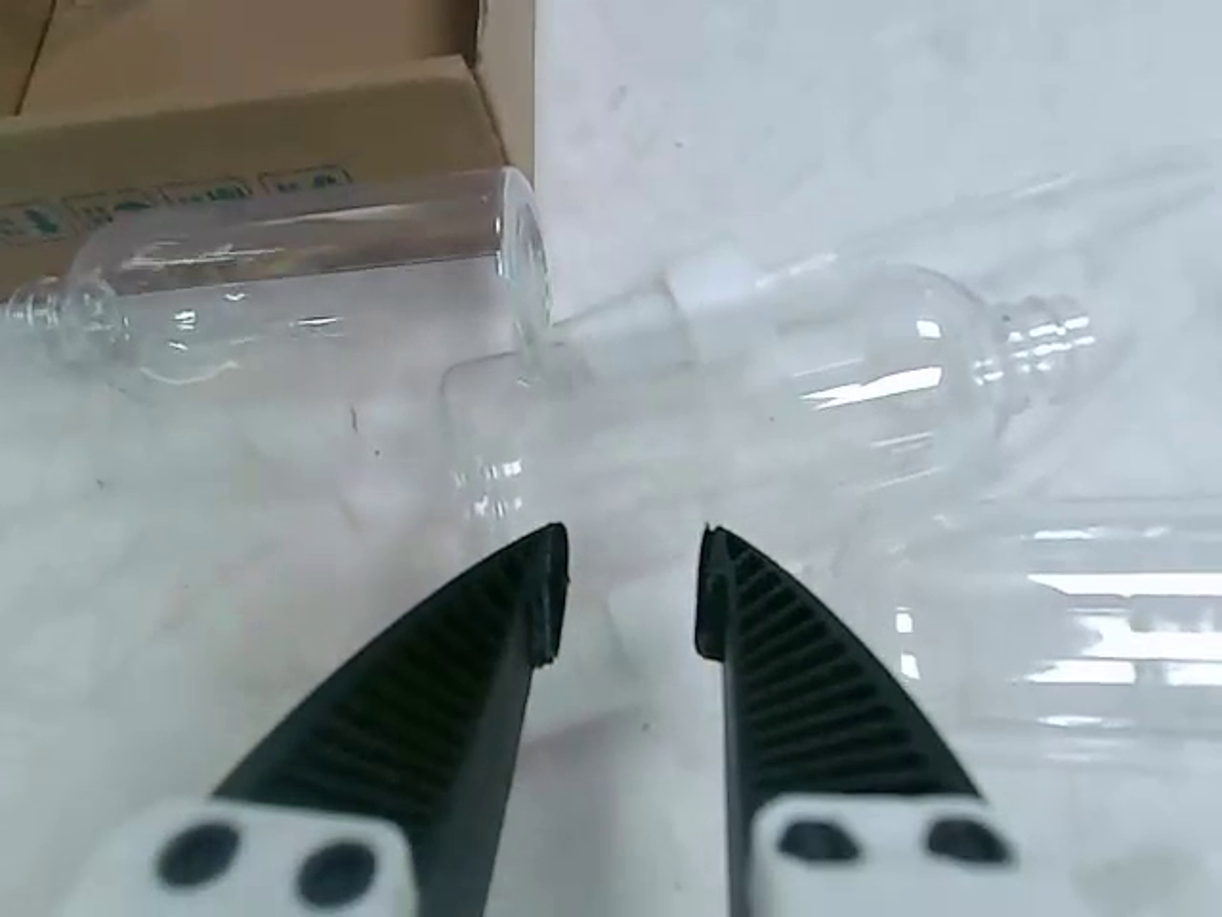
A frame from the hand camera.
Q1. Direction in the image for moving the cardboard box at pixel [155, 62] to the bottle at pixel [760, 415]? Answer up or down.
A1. down

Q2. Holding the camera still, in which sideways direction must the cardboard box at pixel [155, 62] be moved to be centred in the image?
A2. right

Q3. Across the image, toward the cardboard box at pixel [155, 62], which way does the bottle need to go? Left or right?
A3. left

